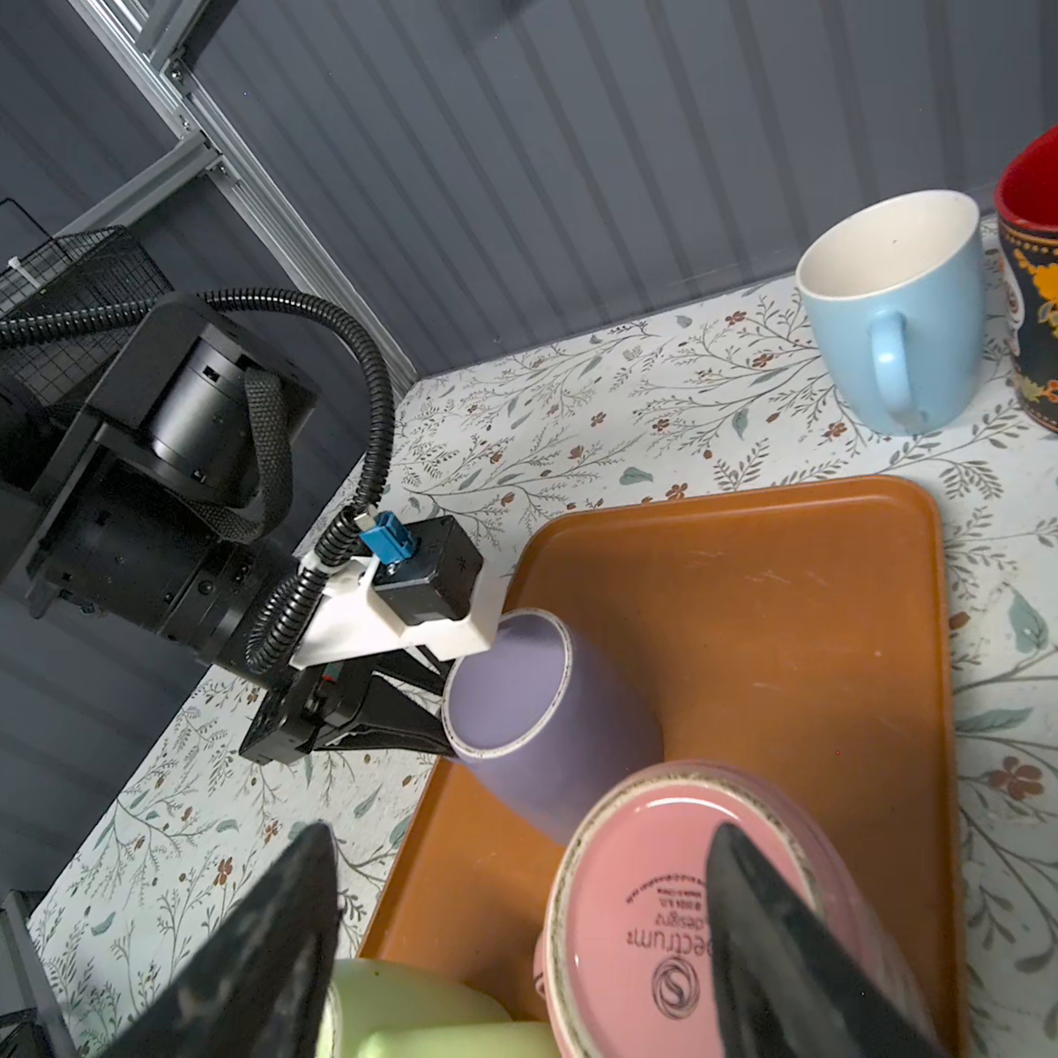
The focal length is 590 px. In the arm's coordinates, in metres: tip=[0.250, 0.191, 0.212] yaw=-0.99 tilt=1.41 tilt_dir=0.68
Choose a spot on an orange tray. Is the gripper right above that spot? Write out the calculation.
Orange tray: pixel (760, 604)
Going straight down, the gripper lands at: (703, 1006)
Gap right in the image ≈ 0.044 m
Gap up in the image ≈ 0.189 m
Image right, in the arm's axes = (cos(yaw), sin(yaw)) = (cos(-0.99), sin(-0.99)) = (0.549, -0.836)
Image up, in the arm's axes = (-sin(yaw), cos(yaw)) = (0.836, 0.549)
Move = gap right × image right + gap up × image up = 0.044 × (0.549, -0.836) + 0.189 × (0.836, 0.549) = (0.182, 0.067) m
Goal = tip + move = (0.250, 0.191) + (0.182, 0.067) = (0.432, 0.258) m
Distance to move = √(0.182² + 0.067²) = 0.194 m
Lined up (within 0.02 m)? 0.194 ≥ 0.02, so no
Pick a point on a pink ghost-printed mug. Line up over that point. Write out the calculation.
Pink ghost-printed mug: pixel (625, 938)
Going straight down, the gripper lands at: (703, 1006)
Gap right in the image ≈ -0.018 m
Gap up in the image ≈ 0.017 m
Image right, in the arm's axes = (cos(yaw), sin(yaw)) = (cos(-0.99), sin(-0.99)) = (0.549, -0.836)
Image up, in the arm's axes = (-sin(yaw), cos(yaw)) = (0.836, 0.549)
Move = gap right × image right + gap up × image up = -0.018 × (0.549, -0.836) + 0.017 × (0.836, 0.549) = (0.004, 0.024) m
Goal = tip + move = (0.250, 0.191) + (0.004, 0.024) = (0.254, 0.215) m
Distance to move = √(0.004² + 0.024²) = 0.024 m
Already lined up (within 0.02 m)? 0.024 ≥ 0.02, so no
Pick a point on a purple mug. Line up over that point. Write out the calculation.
Purple mug: pixel (548, 721)
Going straight down, the gripper lands at: (703, 1006)
Gap right in the image ≈ -0.051 m
Gap up in the image ≈ 0.106 m
Image right, in the arm's axes = (cos(yaw), sin(yaw)) = (cos(-0.99), sin(-0.99)) = (0.549, -0.836)
Image up, in the arm's axes = (-sin(yaw), cos(yaw)) = (0.836, 0.549)
Move = gap right × image right + gap up × image up = -0.051 × (0.549, -0.836) + 0.106 × (0.836, 0.549) = (0.061, 0.101) m
Goal = tip + move = (0.250, 0.191) + (0.061, 0.101) = (0.311, 0.292) m
Distance to move = √(0.061² + 0.101²) = 0.118 m
Already lined up (within 0.02 m)? 0.118 ≥ 0.02, so no
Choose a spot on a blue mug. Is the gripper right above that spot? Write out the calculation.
Blue mug: pixel (872, 248)
Going straight down, the gripper lands at: (703, 1006)
Gap right in the image ≈ 0.180 m
Gap up in the image ≈ 0.314 m
Image right, in the arm's axes = (cos(yaw), sin(yaw)) = (cos(-0.99), sin(-0.99)) = (0.549, -0.836)
Image up, in the arm's axes = (-sin(yaw), cos(yaw)) = (0.836, 0.549)
Move = gap right × image right + gap up × image up = 0.180 × (0.549, -0.836) + 0.314 × (0.836, 0.549) = (0.361, 0.022) m
Goal = tip + move = (0.250, 0.191) + (0.361, 0.022) = (0.611, 0.213) m
Distance to move = √(0.361² + 0.022²) = 0.362 m
Lined up (within 0.02 m)? 0.362 ≥ 0.02, so no
